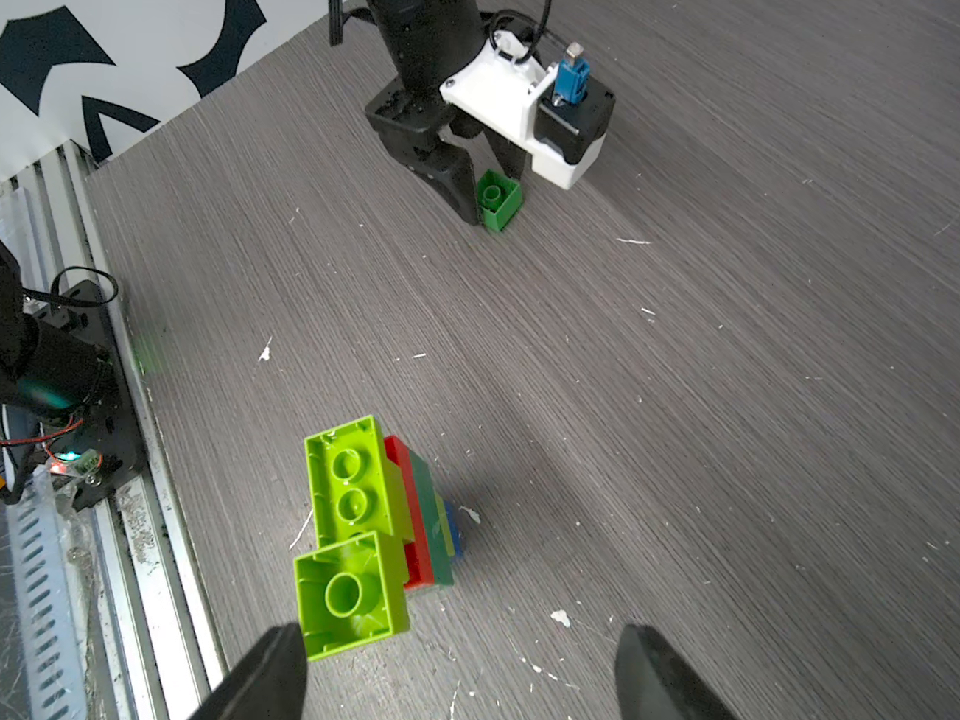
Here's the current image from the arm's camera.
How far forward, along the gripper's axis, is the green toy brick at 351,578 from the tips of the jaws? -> Something like 0.060m.
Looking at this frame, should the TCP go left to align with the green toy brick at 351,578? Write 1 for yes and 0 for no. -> 1
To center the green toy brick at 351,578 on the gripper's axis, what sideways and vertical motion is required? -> The gripper should go 0.042m to the left and 0.049m down.
